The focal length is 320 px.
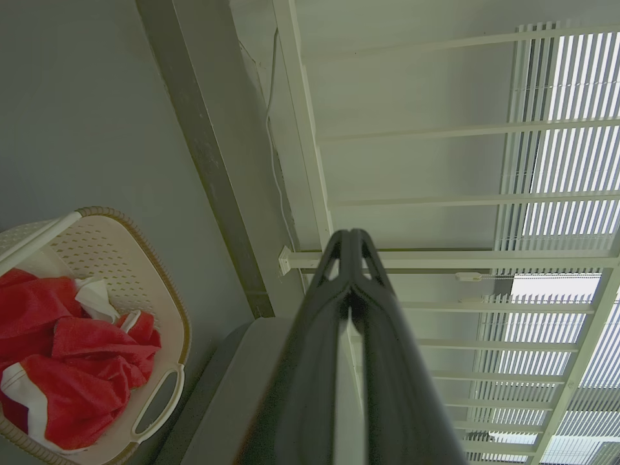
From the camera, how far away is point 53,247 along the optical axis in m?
0.435

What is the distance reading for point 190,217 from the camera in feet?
2.410

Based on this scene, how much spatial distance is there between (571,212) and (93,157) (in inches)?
43.73

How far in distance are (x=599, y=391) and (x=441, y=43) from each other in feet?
5.204

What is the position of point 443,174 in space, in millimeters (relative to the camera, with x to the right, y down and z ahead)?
(442, -193, 1005)

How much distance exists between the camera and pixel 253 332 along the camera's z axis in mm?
750

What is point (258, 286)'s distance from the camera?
93.8cm

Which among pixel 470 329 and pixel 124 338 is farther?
pixel 470 329

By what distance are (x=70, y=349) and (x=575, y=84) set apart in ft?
3.494

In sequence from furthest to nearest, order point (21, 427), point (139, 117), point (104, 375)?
point (139, 117) → point (104, 375) → point (21, 427)

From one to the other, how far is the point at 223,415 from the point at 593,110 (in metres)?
1.043

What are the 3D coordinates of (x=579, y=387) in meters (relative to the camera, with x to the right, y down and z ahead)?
(1.156, 0.671, 1.235)

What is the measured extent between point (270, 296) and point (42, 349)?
2.017ft

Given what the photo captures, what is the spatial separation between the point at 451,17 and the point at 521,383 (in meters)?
1.332

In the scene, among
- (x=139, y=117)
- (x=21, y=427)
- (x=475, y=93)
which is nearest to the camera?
(x=21, y=427)

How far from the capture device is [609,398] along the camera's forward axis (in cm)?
123.4

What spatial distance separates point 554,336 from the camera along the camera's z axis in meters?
1.042

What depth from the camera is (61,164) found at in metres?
0.465

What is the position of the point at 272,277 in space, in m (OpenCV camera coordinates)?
(-0.113, 0.135, 0.977)

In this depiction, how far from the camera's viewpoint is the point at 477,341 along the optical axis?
1.124 meters

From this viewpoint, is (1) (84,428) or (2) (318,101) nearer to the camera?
(1) (84,428)

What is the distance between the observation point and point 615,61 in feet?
2.008

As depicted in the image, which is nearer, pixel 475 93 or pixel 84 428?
pixel 84 428
